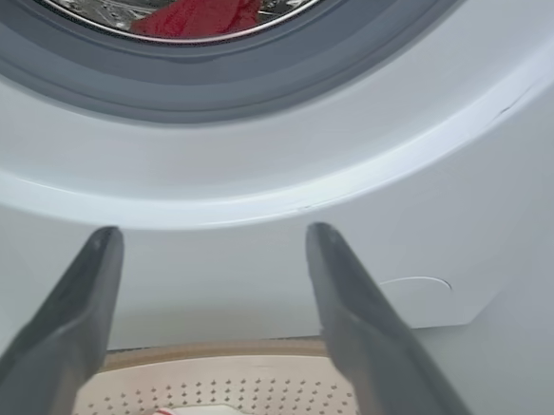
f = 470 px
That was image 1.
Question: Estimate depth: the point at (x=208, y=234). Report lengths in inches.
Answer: Maybe 14.0 in.

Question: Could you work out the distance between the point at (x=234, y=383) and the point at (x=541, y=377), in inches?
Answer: Just about 14.6 in.

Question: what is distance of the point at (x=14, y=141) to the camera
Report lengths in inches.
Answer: Around 11.4 in.

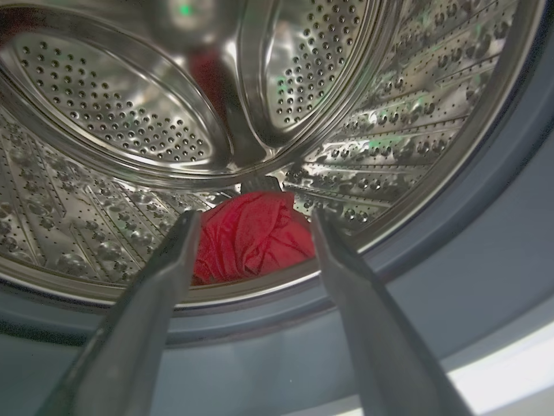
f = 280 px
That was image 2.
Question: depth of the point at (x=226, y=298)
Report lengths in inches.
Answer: Looks like 9.0 in.

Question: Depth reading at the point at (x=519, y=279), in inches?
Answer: Its depth is about 5.9 in.

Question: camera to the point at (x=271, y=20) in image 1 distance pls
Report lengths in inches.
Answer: Its depth is about 13.6 in.

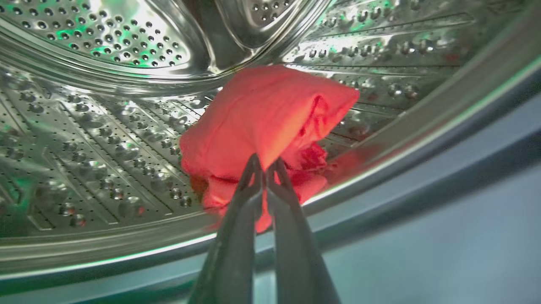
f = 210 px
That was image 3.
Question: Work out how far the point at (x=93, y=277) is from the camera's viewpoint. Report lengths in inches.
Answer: 4.7 in or so.

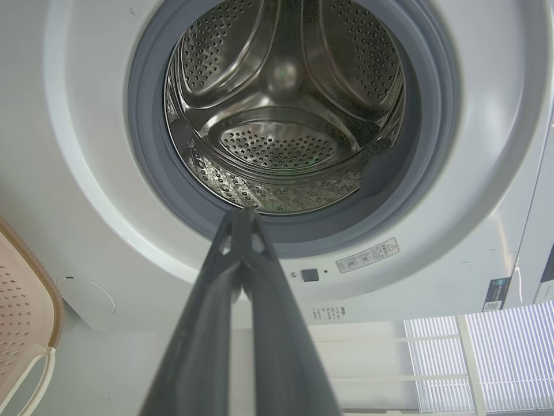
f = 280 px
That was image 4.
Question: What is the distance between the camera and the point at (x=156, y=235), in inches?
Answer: Approximately 15.9 in.

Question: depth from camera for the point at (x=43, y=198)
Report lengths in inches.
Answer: Looks like 14.0 in.

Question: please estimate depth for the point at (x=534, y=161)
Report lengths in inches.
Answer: 11.7 in, roughly.

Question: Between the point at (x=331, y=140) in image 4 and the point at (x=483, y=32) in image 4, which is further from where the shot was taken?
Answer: The point at (x=331, y=140) in image 4 is more distant.

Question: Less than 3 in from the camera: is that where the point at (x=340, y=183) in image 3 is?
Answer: No

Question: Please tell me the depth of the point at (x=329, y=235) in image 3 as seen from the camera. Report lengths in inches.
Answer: It's roughly 5.5 in from the lens.

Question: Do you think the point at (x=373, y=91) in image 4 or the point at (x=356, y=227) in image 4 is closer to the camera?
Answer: The point at (x=356, y=227) in image 4 is closer to the camera.

